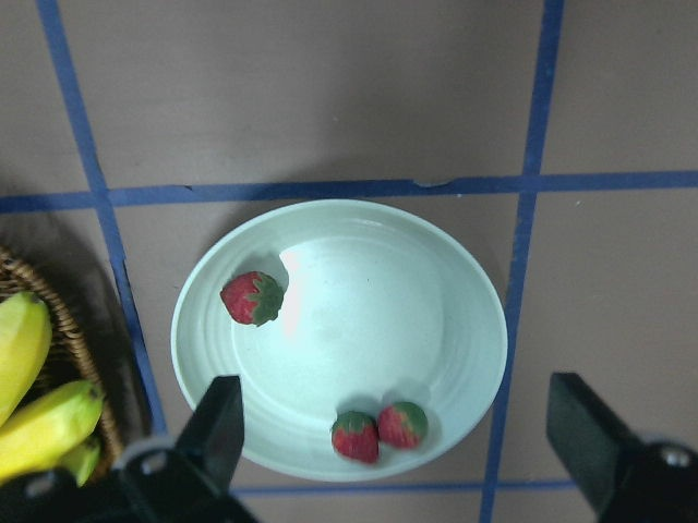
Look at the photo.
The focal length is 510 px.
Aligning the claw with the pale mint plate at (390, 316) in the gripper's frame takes 0.006 m to the right and 0.028 m down.
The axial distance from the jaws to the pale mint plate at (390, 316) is 0.151 m.
